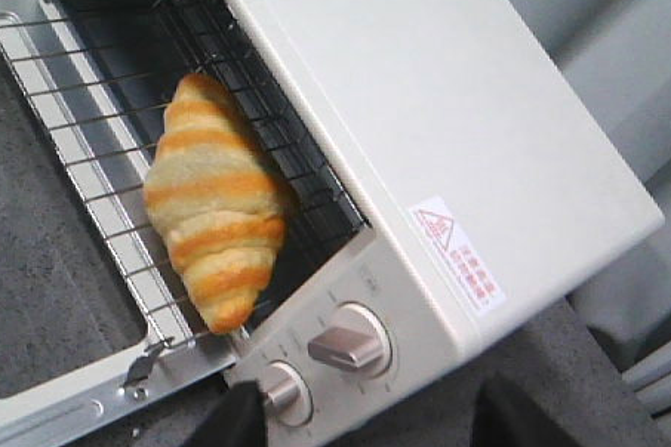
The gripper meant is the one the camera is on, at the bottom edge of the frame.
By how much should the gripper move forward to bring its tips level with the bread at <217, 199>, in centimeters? Approximately 25.4cm
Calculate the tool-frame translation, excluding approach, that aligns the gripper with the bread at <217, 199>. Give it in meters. 0.079m to the left, 0.042m down
